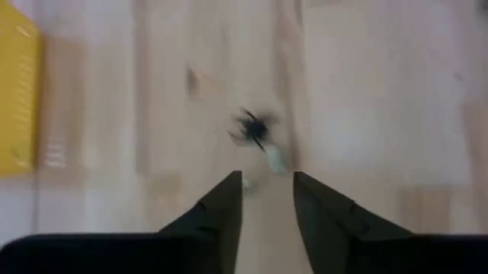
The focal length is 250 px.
TCP to the yellow bin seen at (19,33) along tool axis:
112 mm.
L/R of the yellow bin w.r.t. gripper:
Left.
Wrist-cam up/down from the gripper axis toward the yellow bin:
Up.
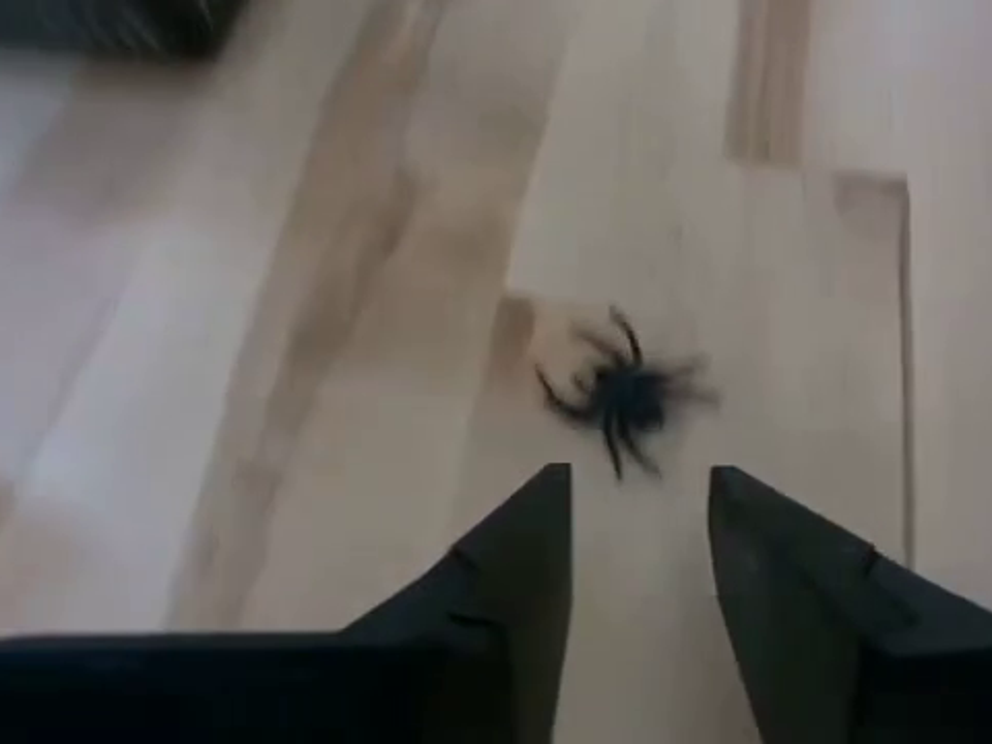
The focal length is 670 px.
TCP to the small black spider along tool axis:
31 mm.
L/R of the leg seen at (579,414) w.r.t. gripper:
Left.
